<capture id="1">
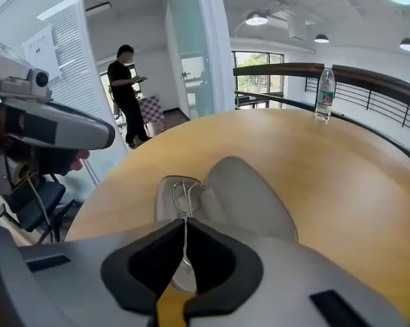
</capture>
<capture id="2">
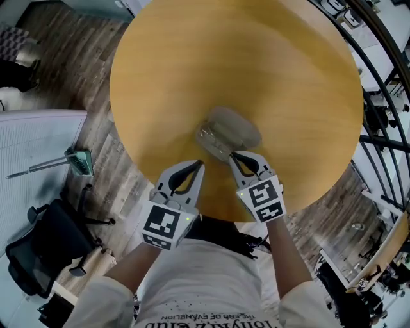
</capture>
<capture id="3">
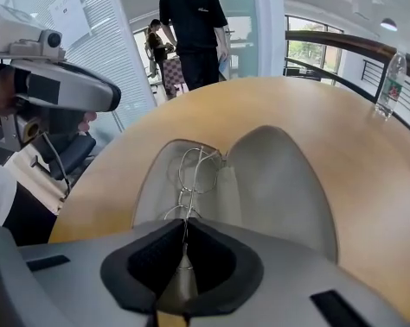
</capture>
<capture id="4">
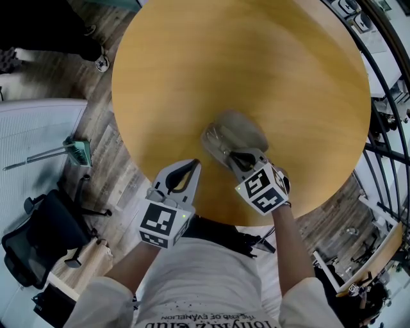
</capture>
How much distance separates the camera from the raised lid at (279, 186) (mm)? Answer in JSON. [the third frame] {"estimate_mm": 102}
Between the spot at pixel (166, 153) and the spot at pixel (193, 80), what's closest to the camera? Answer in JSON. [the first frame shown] {"estimate": "spot at pixel (166, 153)"}
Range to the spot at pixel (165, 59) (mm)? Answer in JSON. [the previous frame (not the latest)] {"estimate_mm": 1759}
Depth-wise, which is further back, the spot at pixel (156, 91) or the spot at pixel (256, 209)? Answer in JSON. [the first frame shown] {"estimate": "spot at pixel (156, 91)"}
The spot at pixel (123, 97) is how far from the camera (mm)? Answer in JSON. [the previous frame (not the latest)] {"estimate_mm": 848}
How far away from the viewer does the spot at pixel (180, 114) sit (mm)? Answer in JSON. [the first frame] {"estimate_mm": 3393}
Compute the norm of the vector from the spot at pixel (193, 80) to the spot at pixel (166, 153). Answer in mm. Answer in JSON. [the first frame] {"estimate_mm": 1349}
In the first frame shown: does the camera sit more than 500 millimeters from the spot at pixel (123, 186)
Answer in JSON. {"estimate": false}
